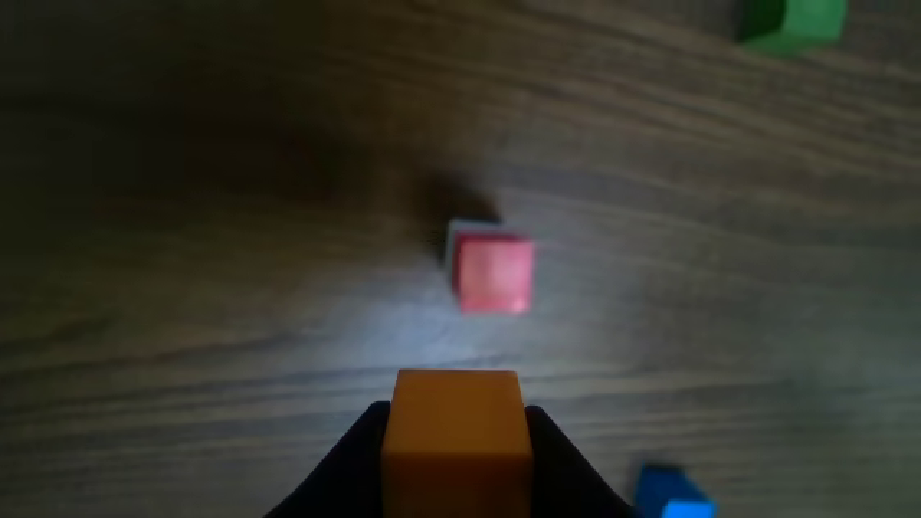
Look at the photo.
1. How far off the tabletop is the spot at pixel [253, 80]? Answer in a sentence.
Its height is 0.0 cm.
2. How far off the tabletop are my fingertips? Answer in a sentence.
The tips are 12.2 cm up.
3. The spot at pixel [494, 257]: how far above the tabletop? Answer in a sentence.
It's 5.7 cm up.
